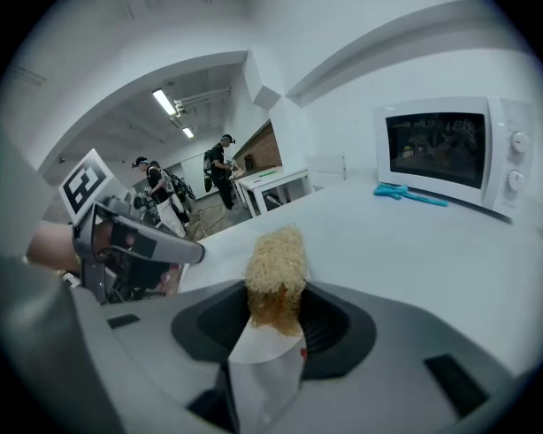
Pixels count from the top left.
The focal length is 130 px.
1. Find the distance between the scrubber at 275,270 and the camera. Reply in plain English.
The camera sees the scrubber at 275,270 at a depth of 99 millimeters.
2. dist the spot at 317,262 to the scrubber at 275,270? Reply in plain English.
Straight-line distance, the spot at 317,262 to the scrubber at 275,270: 125 millimeters.
3. Could you work out the distance between the spot at 206,305 and the spot at 316,104? Reply in plain English.
The distance of the spot at 206,305 from the spot at 316,104 is about 1405 millimeters.
4. distance camera the spot at 289,169
Reply in plain English.
The distance from the camera to the spot at 289,169 comes out to 1262 millimeters.
5. Estimate the true distance between the spot at 161,150 and the spot at 202,144. Reply in plain English.
Measured in 3D, the distance from the spot at 161,150 to the spot at 202,144 is 1680 millimeters.
6. please estimate depth for the spot at 170,151
Reply in plain English.
Measured from the camera, the spot at 170,151 is 4088 millimeters away.
7. From this vantage point, how far off is the spot at 161,150? Reply in plain English.
The distance from the camera to the spot at 161,150 comes out to 3938 millimeters.
8. Estimate how far from the lens the spot at 317,262 is. Reply in plain English.
The spot at 317,262 has a depth from the camera of 199 millimeters.
